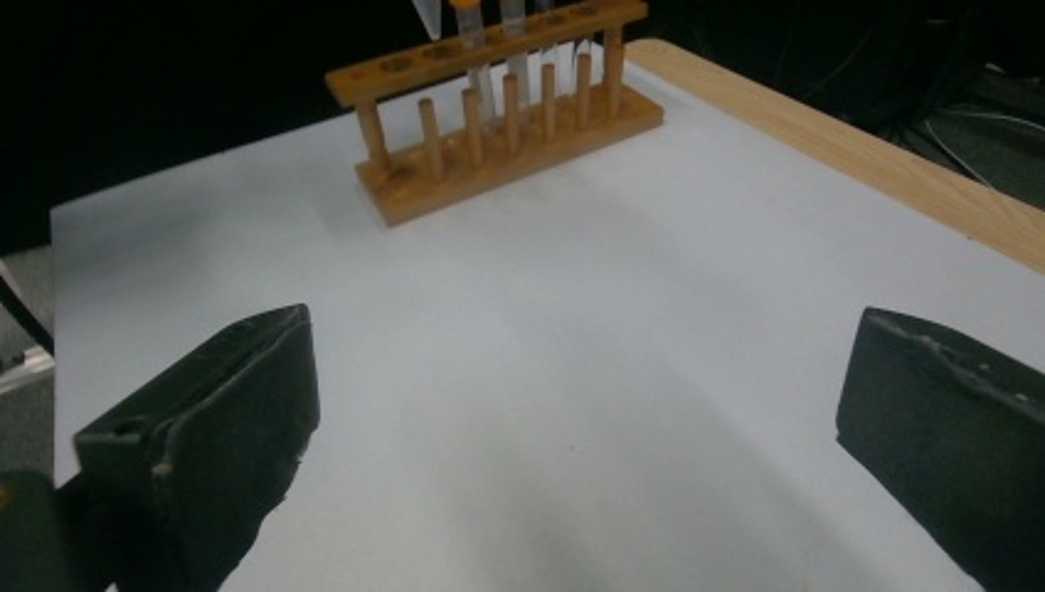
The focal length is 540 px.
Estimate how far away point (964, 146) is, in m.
1.459
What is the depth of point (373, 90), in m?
0.339
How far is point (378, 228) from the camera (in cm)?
37.1
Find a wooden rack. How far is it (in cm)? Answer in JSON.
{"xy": [420, 178], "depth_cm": 38.4}
